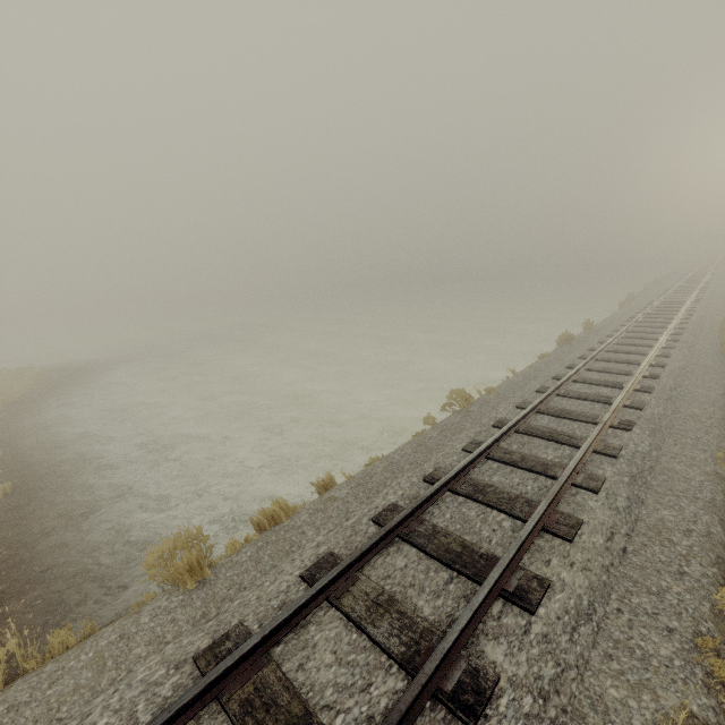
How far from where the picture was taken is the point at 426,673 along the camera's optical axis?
338cm

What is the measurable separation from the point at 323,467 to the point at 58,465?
7.56 m

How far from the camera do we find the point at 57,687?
389 cm

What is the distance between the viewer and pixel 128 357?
24562mm

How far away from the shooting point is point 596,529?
5.27 meters

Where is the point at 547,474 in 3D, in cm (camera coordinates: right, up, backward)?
(335, -202, -655)

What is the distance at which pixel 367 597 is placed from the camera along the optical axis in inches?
174

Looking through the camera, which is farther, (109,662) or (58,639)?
(58,639)

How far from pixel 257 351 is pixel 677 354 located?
2119 centimetres

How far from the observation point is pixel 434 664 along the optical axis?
3.46 meters

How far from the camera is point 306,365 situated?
65.5 ft

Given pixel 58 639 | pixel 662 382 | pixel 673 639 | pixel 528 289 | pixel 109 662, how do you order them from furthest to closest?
pixel 528 289 → pixel 662 382 → pixel 58 639 → pixel 109 662 → pixel 673 639

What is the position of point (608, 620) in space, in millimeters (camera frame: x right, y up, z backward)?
(2798, -2927, -4117)

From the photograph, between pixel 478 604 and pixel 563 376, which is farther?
pixel 563 376

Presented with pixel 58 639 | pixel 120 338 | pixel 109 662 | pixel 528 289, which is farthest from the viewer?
pixel 528 289

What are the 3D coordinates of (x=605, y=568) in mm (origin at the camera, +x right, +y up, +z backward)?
(3150, -2665, -4699)

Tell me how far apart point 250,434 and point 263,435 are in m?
0.45

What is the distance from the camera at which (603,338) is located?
16.2m

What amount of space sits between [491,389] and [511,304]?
100 ft

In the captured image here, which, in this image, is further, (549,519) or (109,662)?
(549,519)

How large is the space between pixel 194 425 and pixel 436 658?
11.2 meters

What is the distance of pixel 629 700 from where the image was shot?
3373 mm
